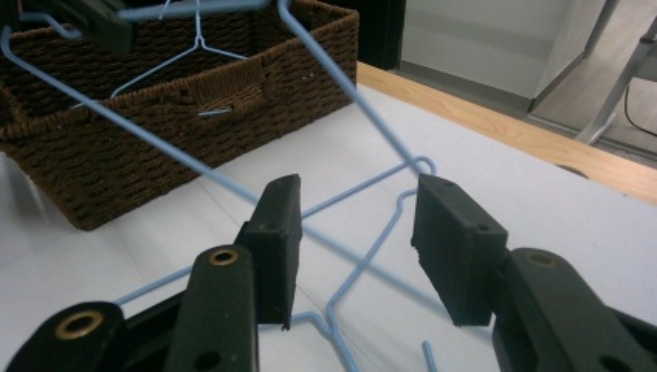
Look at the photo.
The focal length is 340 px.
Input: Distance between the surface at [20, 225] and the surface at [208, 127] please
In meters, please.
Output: 0.209 m.
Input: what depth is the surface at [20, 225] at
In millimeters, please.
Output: 336 mm.
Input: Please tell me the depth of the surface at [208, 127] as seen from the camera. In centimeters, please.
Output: 36.0 cm.
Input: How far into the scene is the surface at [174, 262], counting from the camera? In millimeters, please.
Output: 297 mm.
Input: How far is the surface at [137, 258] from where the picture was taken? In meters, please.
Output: 0.302 m.
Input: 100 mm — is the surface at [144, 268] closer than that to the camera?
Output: No.
